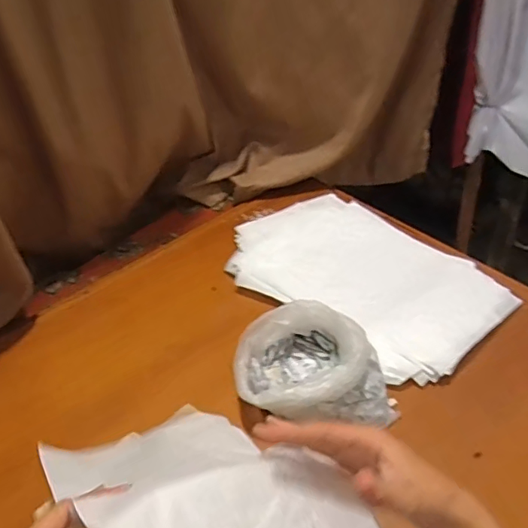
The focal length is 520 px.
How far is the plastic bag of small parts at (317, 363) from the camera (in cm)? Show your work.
Edge pixels: (233, 371), (382, 372)
True size ≈ 19.3 cm
Size in the image = √((382 − 233)² + (372 − 371)²) = 149 px
Depth = focal length × true size / size in the image = 520 × 19.3 / 149 = 67.4 cm
